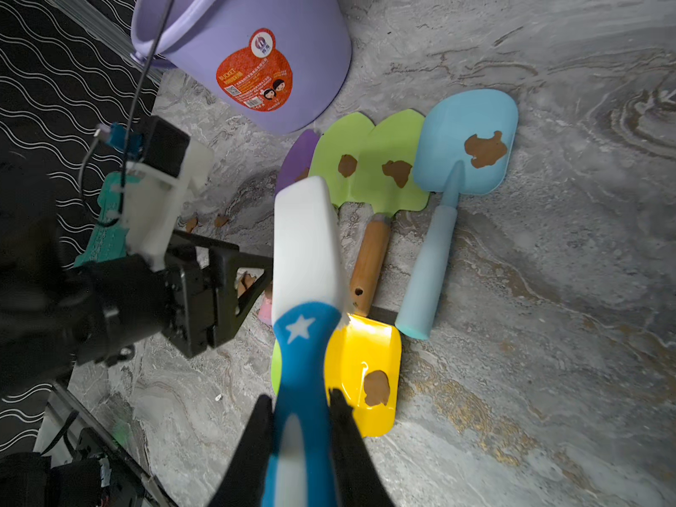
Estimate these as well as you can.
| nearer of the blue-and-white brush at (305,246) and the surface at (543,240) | blue-and-white brush at (305,246) |
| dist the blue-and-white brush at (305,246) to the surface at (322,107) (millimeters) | 265 |
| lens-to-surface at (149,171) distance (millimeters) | 167 |
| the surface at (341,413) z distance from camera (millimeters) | 87 |
